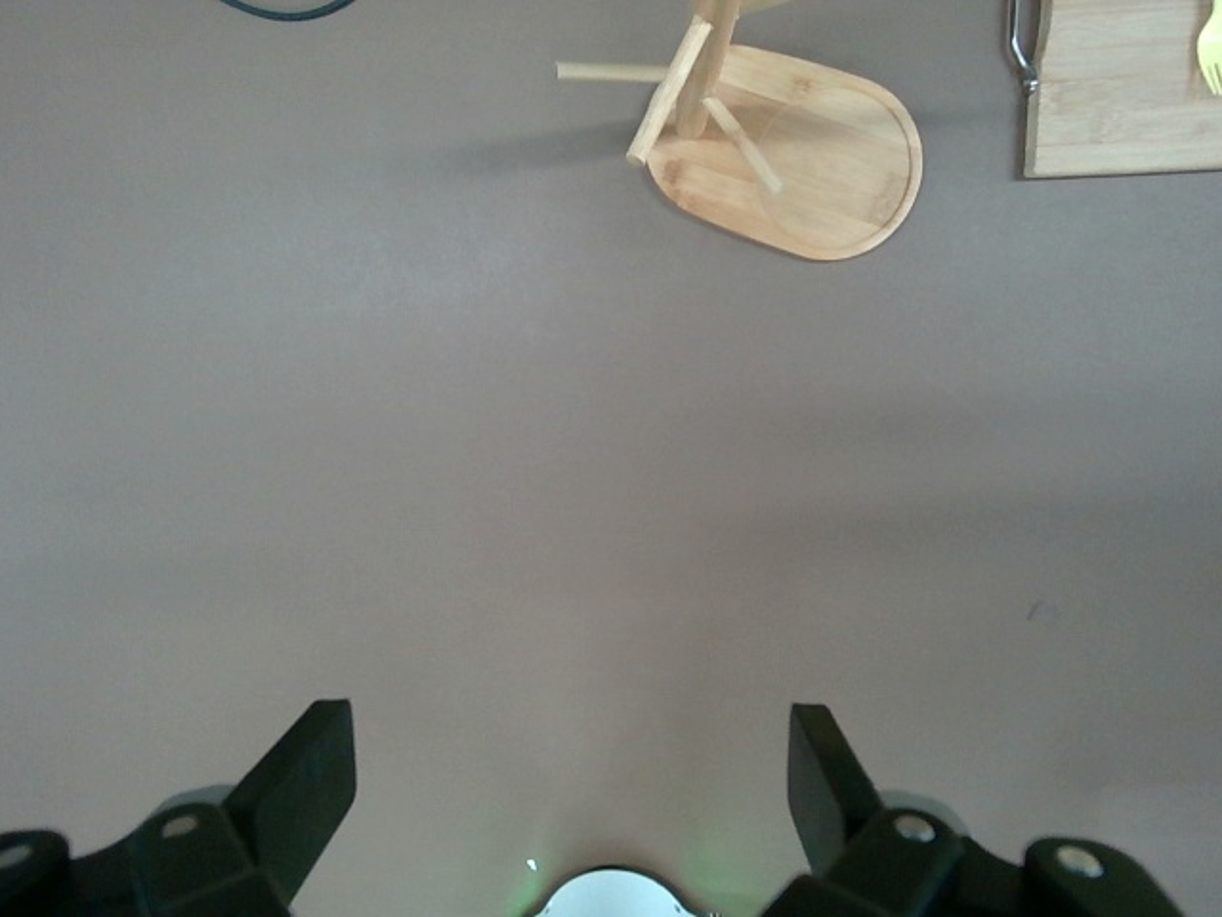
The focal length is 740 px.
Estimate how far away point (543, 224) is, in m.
0.598
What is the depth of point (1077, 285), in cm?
58.8
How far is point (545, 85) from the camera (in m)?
0.578
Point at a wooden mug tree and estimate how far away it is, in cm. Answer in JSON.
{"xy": [804, 167], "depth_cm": 57.3}
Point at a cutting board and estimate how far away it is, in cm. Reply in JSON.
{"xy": [1121, 106], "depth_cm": 55.0}
